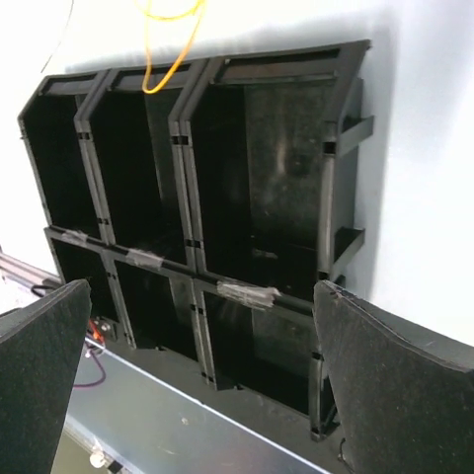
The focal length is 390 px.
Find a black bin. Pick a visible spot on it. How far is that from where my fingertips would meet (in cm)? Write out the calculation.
Where the fingertips would meet: at (200, 283), depth ≈ 14.9 cm
Black bin: at (273, 127), depth ≈ 33.0 cm
Ahead = object depth − fingertip depth = 33.0 − 14.9 = 18.1 cm
Right of the fingertips ≈ 6.0 cm
Down from the fingertips ≈ -11.3 cm
Distance = √(ahead² + right² + down²) = √(18.1² + 6.0² + (-11.3)²) = 22.2 cm
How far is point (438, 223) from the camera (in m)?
0.28
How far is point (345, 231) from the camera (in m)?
0.30
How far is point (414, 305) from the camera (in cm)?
31.9
